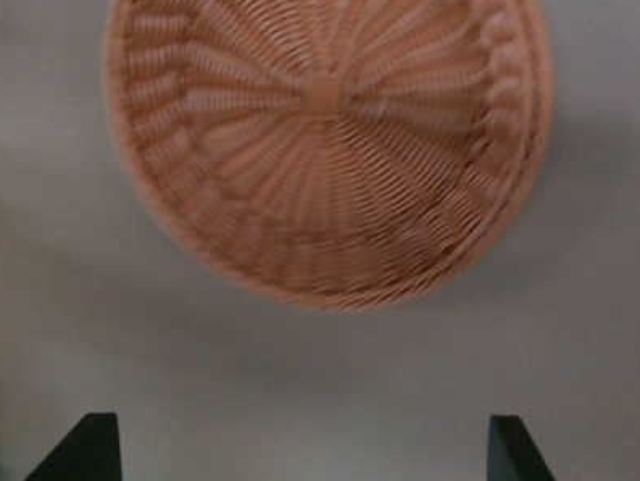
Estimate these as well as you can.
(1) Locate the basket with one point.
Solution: <328, 76>
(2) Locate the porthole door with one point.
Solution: I can't see the porthole door here.
